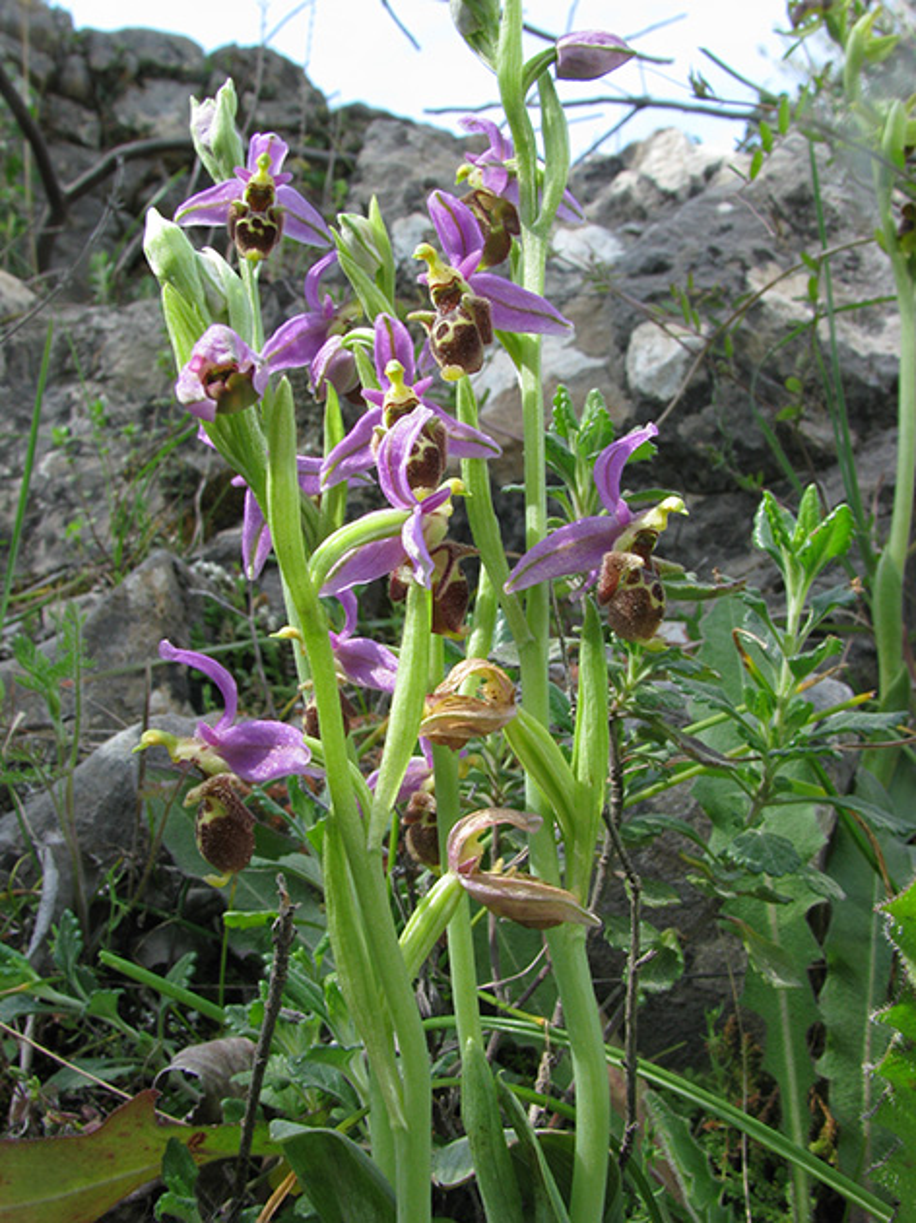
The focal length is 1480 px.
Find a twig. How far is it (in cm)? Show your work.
Position in the image: (635, 948)
Edges: (616, 719), (623, 1165)
Span in pixels = sqrt((623 - 616)**2 + (1165 - 719)**2) = 446 px
Physical span ~ 7.1 cm
Depth = focal length * physical span / span in pixels = 1480 * 7.1 / 446 = 23.6 cm
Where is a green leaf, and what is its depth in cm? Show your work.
Position in the image: (852, 1004)
Edges: (841, 822), (856, 1175)
Span in pixels = sqrt((856 - 841)**2 + (1175 - 822)**2) = 353 px
Physical span ~ 7.0 cm
Depth = focal length * physical span / span in pixels = 1480 * 7.0 / 353 = 29.3 cm
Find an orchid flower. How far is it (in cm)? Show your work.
Position in the image: (472, 294)
Edges: (431, 195), (491, 340)
Span in pixels = sqrt((491 - 431)**2 + (340 - 195)**2) = 157 px
Physical span ~ 2.6 cm
Depth = focal length * physical span / span in pixels = 1480 * 2.6 / 157 = 24.5 cm
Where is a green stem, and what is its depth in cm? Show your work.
Position in the image: (488, 521)
Edges: (460, 379), (519, 643)
Span in pixels = sqrt((519 - 460)**2 + (643 - 379)**2) = 271 px
Physical span ~ 4.2 cm
Depth = focal length * physical span / span in pixels = 1480 * 4.2 / 271 = 22.9 cm
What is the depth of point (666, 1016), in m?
0.317
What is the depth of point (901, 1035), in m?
0.234
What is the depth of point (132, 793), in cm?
34.1
